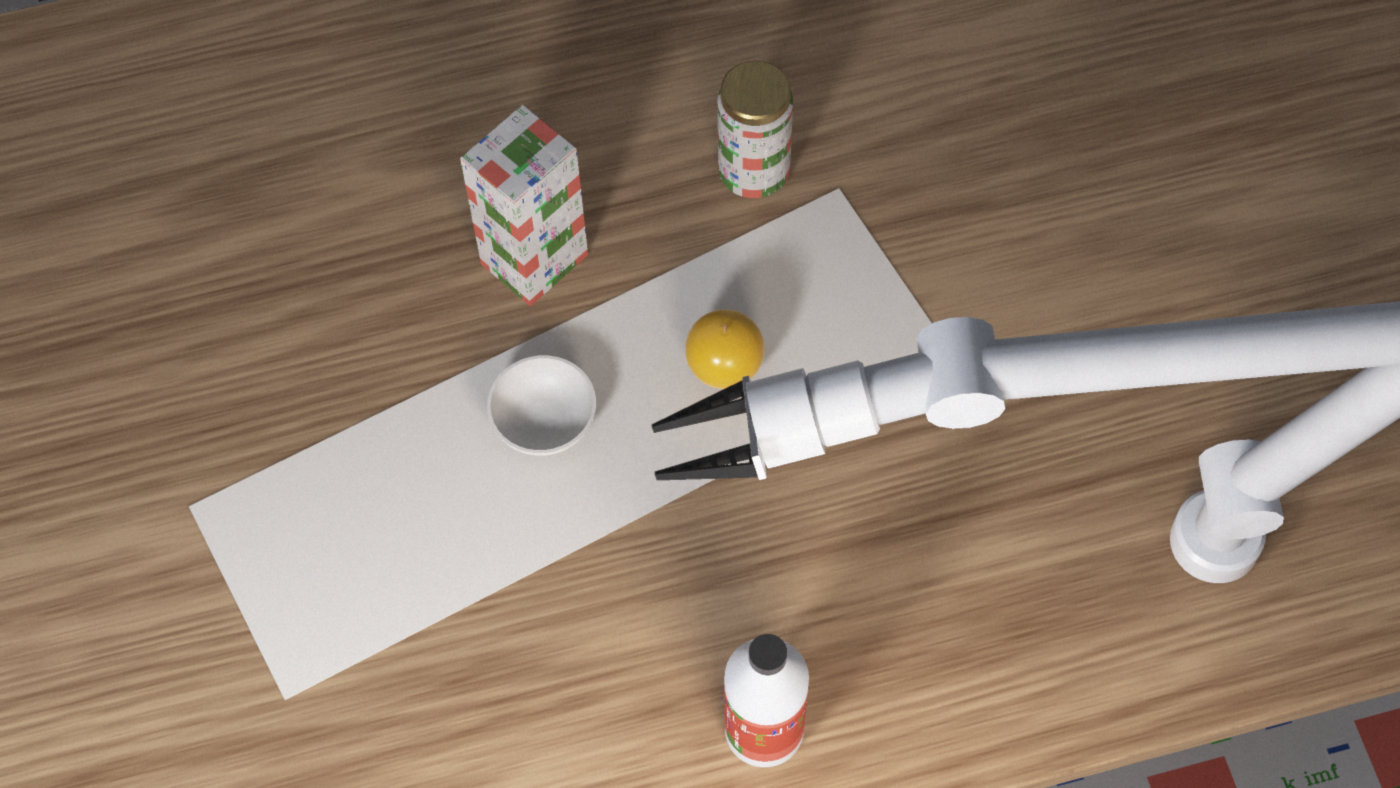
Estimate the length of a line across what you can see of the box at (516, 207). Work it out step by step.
True size ≈ 9.9 cm
Edges: (472, 216), (580, 195)
Apparent size = sqrt((580 - 472)^2 + (216 - 195)^2) = 110 px
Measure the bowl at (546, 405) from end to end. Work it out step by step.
True size ≈ 9.8 cm
Edges: (487, 405), (595, 405)
Apparent size = 595 - 487 = 108 px
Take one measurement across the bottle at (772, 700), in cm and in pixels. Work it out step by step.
True size ≈ 6.4 cm
Edges: (725, 700), (806, 700)
Apparent size = 806 - 725 = 81 px
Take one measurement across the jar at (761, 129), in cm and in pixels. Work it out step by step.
True size ≈ 6.7 cm
Edges: (718, 129), (791, 129)
Apparent size = 791 - 718 = 73 px
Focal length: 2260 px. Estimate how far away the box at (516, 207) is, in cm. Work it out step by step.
Distance = focal length * true size / apparent size = 2260 * 9.9 / 110 = 203.4 cm
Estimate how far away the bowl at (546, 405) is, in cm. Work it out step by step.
Distance = focal length * true size / apparent size = 2260 * 9.8 / 108 = 205.1 cm
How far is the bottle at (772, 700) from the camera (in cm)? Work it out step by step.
Distance = focal length * true size / apparent size = 2260 * 6.4 / 81 = 178.6 cm
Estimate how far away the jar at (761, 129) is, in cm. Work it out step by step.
Distance = focal length * true size / apparent size = 2260 * 6.7 / 73 = 207.4 cm
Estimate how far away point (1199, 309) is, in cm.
209.8
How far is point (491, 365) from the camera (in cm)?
207.8
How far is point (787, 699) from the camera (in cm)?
178.2
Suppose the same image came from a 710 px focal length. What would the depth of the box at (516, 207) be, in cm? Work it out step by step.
Distance = focal length * true size / apparent size = 710 * 9.9 / 110 = 63.9 cm
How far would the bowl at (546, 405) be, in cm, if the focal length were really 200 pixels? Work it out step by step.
Distance = focal length * true size / apparent size = 200 * 9.8 / 108 = 18.1 cm
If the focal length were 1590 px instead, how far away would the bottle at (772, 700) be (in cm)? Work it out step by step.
Distance = focal length * true size / apparent size = 1590 * 6.4 / 81 = 125.6 cm
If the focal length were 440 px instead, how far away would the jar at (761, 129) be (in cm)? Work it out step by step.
Distance = focal length * true size / apparent size = 440 * 6.7 / 73 = 40.4 cm
